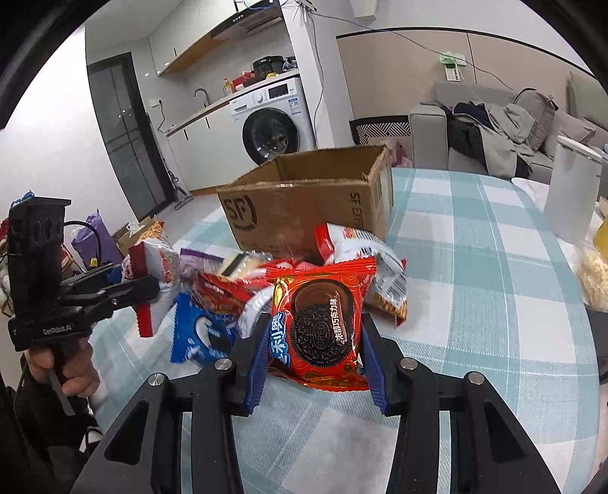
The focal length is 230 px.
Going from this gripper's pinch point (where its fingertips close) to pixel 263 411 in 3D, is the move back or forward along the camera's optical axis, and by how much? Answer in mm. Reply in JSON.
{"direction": "forward", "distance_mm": 58}

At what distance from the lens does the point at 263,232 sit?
340 mm

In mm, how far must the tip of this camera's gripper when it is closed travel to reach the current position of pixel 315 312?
26

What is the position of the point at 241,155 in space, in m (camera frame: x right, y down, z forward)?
(-0.740, -1.083, 2.094)

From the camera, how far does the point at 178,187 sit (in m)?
2.709

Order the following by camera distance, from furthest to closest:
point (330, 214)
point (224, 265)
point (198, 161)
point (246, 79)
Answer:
1. point (198, 161)
2. point (246, 79)
3. point (224, 265)
4. point (330, 214)

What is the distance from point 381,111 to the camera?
2045 mm

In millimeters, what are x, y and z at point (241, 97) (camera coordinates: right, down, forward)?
(-638, -1446, 1587)

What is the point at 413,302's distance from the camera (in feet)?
0.822

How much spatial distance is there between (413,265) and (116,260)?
1835 millimetres

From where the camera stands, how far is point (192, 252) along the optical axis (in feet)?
1.063

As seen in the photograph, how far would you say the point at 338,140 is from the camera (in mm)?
1777

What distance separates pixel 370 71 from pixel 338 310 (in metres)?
2.678

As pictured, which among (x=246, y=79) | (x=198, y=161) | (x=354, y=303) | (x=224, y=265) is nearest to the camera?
(x=354, y=303)

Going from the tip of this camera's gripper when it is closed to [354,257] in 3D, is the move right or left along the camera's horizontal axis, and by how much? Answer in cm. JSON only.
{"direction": "right", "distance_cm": 3.6}

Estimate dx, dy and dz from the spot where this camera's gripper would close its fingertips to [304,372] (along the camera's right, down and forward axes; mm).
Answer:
(-6, 13, -33)

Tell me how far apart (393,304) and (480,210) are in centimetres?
31.3

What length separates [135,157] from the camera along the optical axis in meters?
2.090

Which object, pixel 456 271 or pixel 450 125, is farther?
pixel 450 125

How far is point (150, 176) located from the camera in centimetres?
235.2

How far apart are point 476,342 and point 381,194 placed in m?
0.218

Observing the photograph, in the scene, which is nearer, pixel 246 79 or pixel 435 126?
pixel 435 126

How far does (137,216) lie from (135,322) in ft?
9.504

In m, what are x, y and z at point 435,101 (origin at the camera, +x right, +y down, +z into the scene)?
(1.191, -1.595, 1.663)

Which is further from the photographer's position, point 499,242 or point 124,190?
point 124,190

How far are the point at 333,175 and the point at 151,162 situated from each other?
3.115 metres

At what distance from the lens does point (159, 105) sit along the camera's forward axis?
79.80 inches
